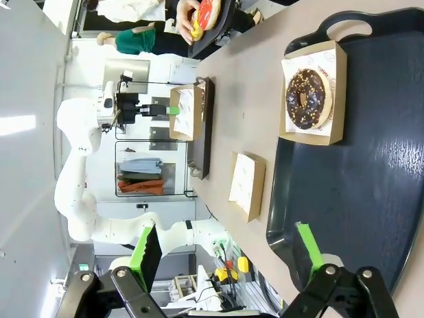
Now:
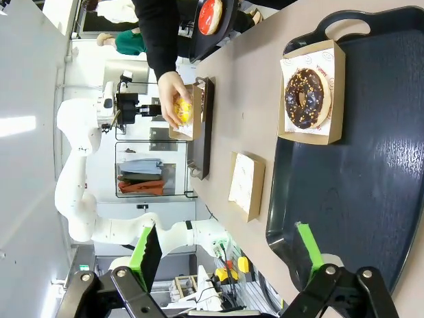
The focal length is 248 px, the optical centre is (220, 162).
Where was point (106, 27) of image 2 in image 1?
[106, 26]
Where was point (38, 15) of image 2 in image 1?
[38, 14]
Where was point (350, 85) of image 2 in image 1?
[352, 86]
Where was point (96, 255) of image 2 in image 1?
[95, 255]
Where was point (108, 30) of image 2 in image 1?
[108, 29]
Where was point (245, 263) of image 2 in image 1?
[245, 263]
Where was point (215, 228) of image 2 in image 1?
[215, 228]
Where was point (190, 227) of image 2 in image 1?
[190, 226]
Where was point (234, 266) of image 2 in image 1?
[234, 266]
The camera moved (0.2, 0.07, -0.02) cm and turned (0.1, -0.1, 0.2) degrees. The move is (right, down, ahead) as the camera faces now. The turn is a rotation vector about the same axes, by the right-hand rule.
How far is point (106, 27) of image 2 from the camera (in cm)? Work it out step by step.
Same point in image 1: (106, 26)
Lens distortion: too large to triangulate
Estimated depth ≈ 382.7 cm
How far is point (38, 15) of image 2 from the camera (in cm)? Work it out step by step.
Same point in image 1: (38, 14)
Lens distortion: too large to triangulate
Estimated depth ≈ 216.3 cm
